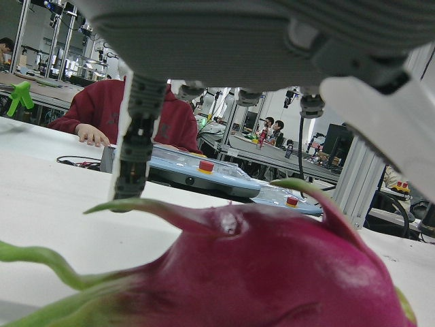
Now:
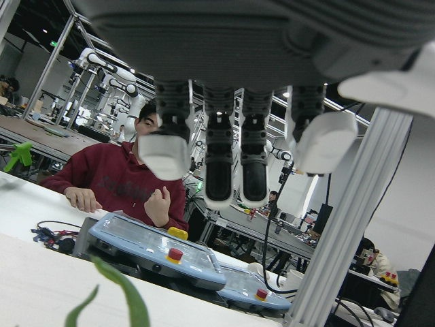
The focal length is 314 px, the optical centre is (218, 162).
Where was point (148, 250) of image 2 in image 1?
[178, 164]
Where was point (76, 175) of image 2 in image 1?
[82, 116]
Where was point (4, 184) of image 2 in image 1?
[11, 128]
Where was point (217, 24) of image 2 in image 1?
on the gripper
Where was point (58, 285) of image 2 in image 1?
[100, 194]
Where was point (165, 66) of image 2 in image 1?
on the gripper
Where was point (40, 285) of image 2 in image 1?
[82, 194]
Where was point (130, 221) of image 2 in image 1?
hidden
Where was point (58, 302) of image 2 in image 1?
hidden
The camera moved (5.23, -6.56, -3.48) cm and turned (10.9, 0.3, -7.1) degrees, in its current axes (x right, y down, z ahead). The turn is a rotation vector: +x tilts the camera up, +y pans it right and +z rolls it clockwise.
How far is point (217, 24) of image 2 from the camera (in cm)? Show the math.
In image 1: it moves with the camera, so can't triangulate
Estimated depth: about 7.8 cm
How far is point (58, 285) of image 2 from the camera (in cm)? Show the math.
In image 1: (100, 194)
Lens distortion: small
Without the rotation = (100, 194) rotated by (-10.9, -0.3, 7.1) degrees = (87, 240)
Shift in y = 240 - 285 = -45 px
Pixels from centre = 240 - 162 = 78 px
Depth = (focal length * move down - pixels from centre * move ahead) / shift = (314 * (-6.56) - 78 * (-3.48)) / (-45) = (-2059.84 - (-271.44)) / (-45) = -1788.4 / (-45) = 39.7 cm
